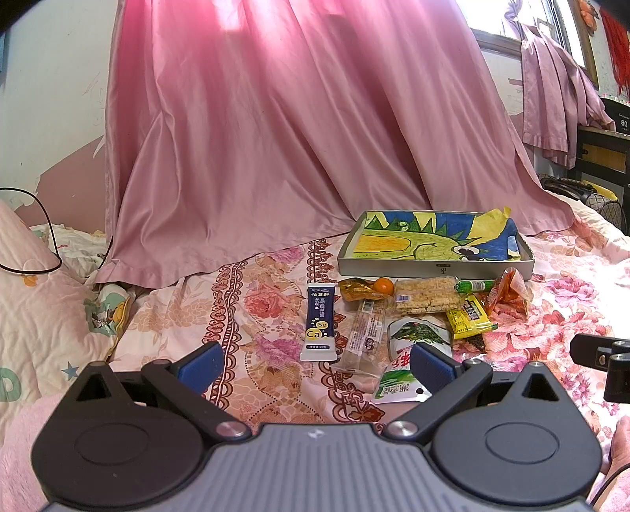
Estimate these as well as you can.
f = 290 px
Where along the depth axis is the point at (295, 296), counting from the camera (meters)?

0.469

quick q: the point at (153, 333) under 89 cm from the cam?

yes

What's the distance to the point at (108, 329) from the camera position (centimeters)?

38.7

